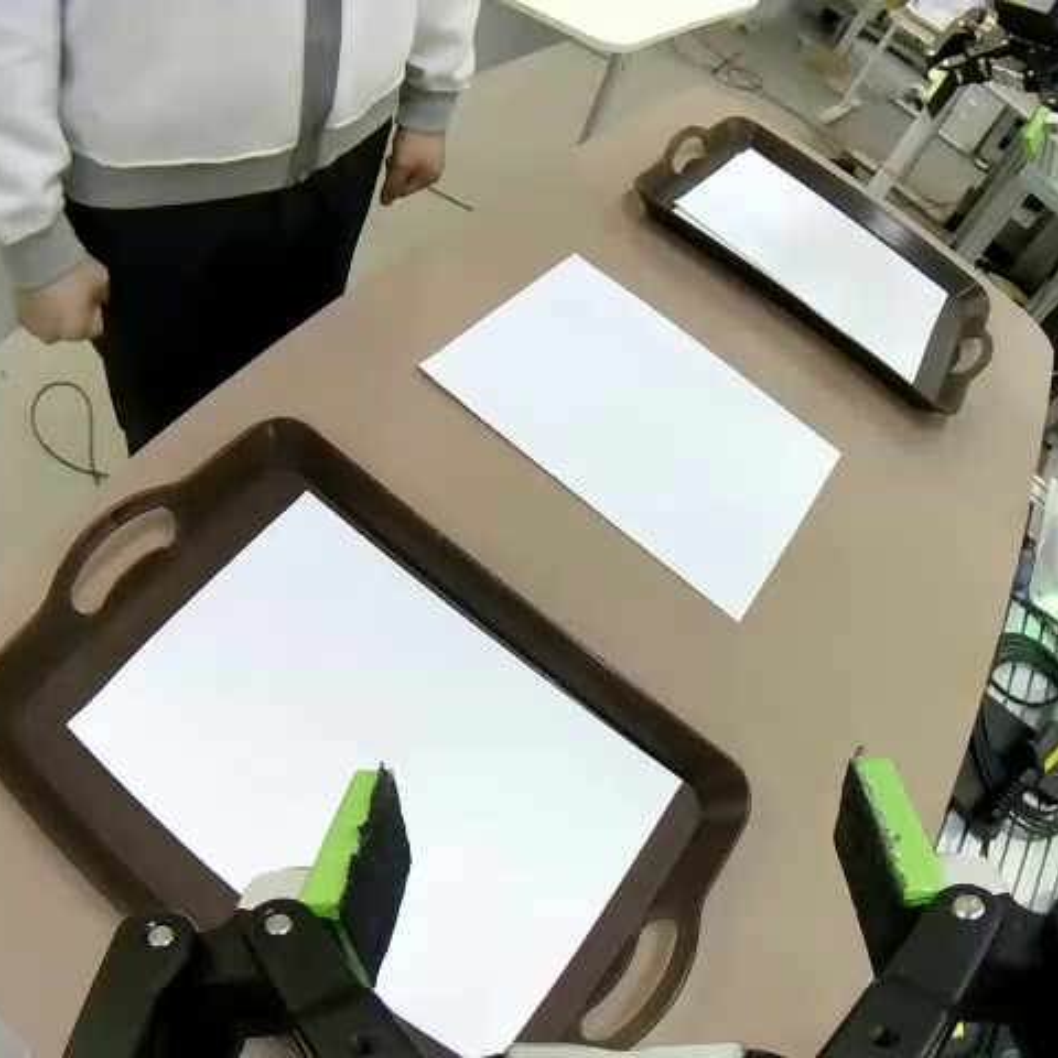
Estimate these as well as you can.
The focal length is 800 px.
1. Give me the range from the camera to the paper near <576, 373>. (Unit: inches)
24.1
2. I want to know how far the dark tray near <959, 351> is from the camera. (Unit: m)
0.807
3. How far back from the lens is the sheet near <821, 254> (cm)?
80.9
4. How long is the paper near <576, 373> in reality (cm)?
29.3
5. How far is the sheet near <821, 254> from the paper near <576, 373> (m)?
0.371
